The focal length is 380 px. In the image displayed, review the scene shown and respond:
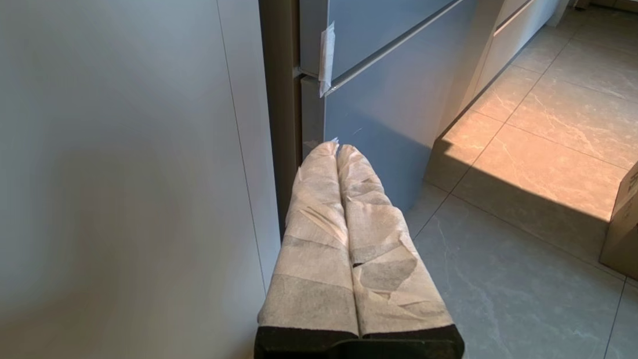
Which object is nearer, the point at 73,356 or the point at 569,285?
the point at 73,356

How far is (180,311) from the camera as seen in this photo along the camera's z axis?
651 millimetres

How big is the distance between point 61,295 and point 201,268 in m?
0.236

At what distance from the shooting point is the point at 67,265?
41.6 cm

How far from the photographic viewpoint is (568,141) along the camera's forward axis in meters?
1.682

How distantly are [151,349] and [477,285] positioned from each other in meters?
0.957

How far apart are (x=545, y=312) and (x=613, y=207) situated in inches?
22.19

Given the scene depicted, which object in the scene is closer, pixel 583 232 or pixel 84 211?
pixel 84 211

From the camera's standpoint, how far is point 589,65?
2135 mm

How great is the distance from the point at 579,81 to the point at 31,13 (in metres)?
2.375

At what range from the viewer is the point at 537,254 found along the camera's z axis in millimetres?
1277

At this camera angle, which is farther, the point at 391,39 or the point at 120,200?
the point at 391,39

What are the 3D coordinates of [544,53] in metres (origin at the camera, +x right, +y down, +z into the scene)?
(1.279, -0.718, 2.204)

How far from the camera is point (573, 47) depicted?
2.266 metres

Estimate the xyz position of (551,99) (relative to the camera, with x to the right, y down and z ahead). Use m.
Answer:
(1.132, -0.392, 1.896)

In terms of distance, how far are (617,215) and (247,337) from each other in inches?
49.80

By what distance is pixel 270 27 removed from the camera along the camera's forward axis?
527mm

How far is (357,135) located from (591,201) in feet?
3.968

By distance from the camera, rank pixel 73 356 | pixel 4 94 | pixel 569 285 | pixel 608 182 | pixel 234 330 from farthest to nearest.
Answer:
pixel 608 182 > pixel 569 285 > pixel 234 330 > pixel 73 356 > pixel 4 94

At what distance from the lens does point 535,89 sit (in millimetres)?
1957

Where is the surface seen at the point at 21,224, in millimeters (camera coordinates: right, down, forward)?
(-288, 43, 352)

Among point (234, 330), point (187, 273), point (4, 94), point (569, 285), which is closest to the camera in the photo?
point (4, 94)

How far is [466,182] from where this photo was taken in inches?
58.91
